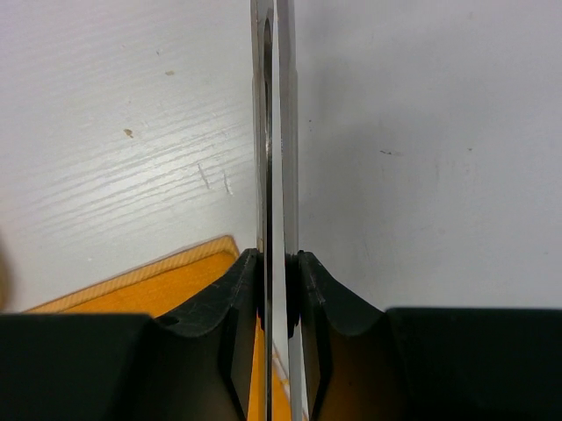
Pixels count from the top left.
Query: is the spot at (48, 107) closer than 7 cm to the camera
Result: no
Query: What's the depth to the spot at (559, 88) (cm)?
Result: 18.5 cm
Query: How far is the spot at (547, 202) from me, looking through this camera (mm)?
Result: 197 mm
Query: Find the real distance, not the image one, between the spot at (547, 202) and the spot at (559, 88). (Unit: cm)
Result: 6.3 cm
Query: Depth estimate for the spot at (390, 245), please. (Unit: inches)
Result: 7.8 in
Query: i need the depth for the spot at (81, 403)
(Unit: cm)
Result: 2.9 cm
